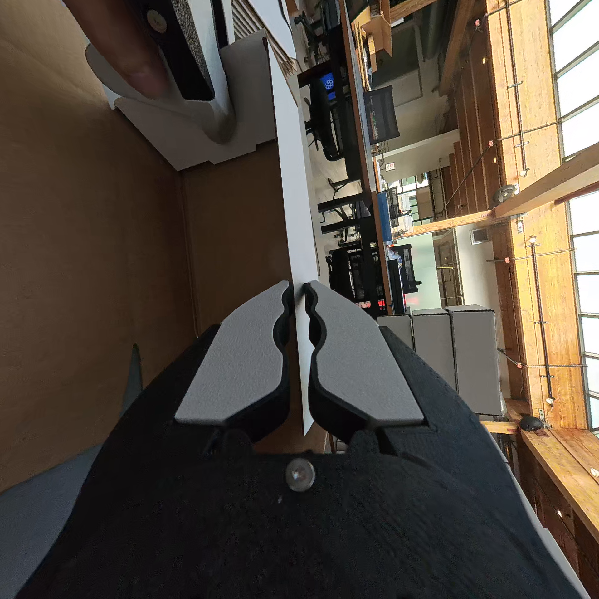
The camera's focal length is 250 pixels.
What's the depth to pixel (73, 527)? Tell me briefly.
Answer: The depth is 4.6 centimetres.
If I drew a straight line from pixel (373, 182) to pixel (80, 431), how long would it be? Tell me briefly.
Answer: They're about 218.1 centimetres apart.
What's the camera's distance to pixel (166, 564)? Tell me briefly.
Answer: The depth is 3.9 centimetres.
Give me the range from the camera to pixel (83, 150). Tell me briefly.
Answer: 13.9 centimetres, roughly.
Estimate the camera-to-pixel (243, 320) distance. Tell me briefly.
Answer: That's 9.8 centimetres.
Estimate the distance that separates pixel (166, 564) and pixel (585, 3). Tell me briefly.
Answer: approx 834.8 centimetres
